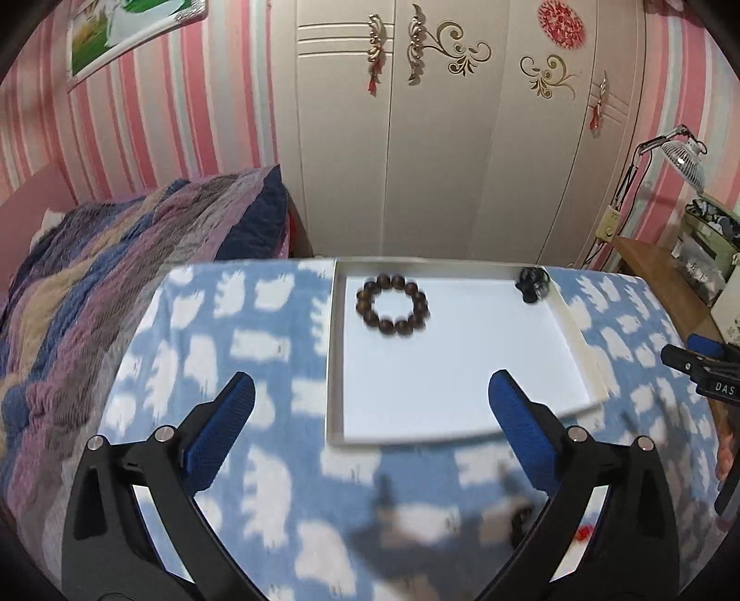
Can you measure point <207, 181> to point <456, 146>, in mm?
1163 mm
Which one's further back, point <458, 340> or point <439, 96>?
point <439, 96>
I'm wondering how far point <284, 83> is from point <439, 96>. Measure in mm.
530 mm
Tell me how far into the scene point <191, 139> sits, measured from the camera. Measure in mm.
1306 mm
Camera distance of point <184, 404>, in mm?
254 mm
